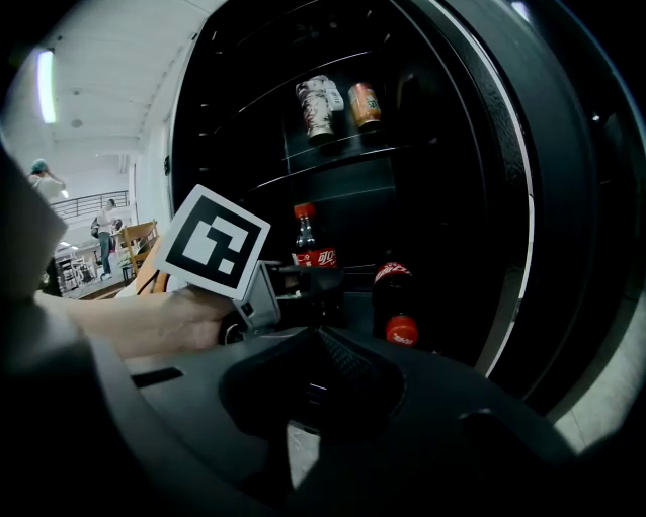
Verify: pixel (326, 287) has smaller depth from the camera than pixel (312, 242).
Answer: yes
Checking: how far is pixel (382, 269) from my camera right now? Use cm. Digits only.
Answer: 22.4
How far back from the lens is pixel (198, 277)? Use cm. Digits only.
Answer: 7.9
Is pixel (318, 167) less than 33 centimetres from the camera?
Answer: yes
please estimate depth for pixel (248, 291)
Use cm. Digits only.
Answer: 10.0
Distance of pixel (198, 277) relative to pixel (382, 269)? Use cm. Digits only.
Answer: 22.1
Give the depth of pixel (354, 268) relative to the camera. Use cm. Digits only.
Answer: 41.0
Estimate, in the real 3D scene, the distance from pixel (312, 242) to pixel (354, 268). Use cm. Digits only.
Answer: 24.9
